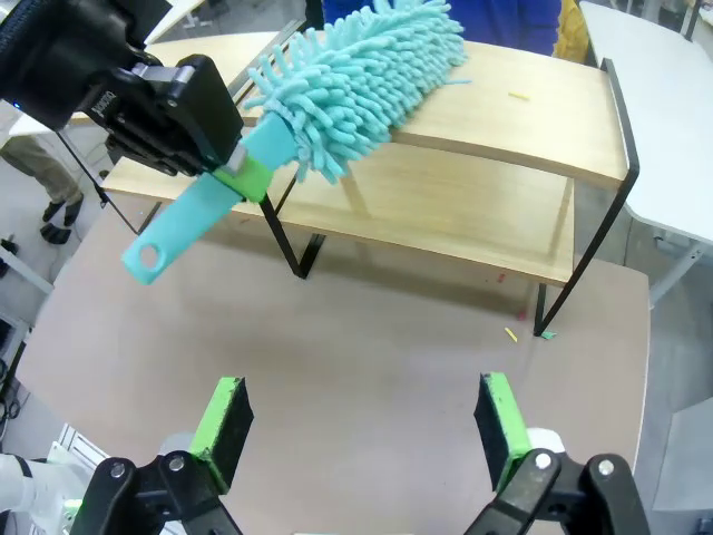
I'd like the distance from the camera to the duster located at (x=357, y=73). 28.4 centimeters
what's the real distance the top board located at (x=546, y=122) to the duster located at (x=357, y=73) 18.8 centimeters
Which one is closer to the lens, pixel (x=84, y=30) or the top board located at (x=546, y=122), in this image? pixel (x=84, y=30)
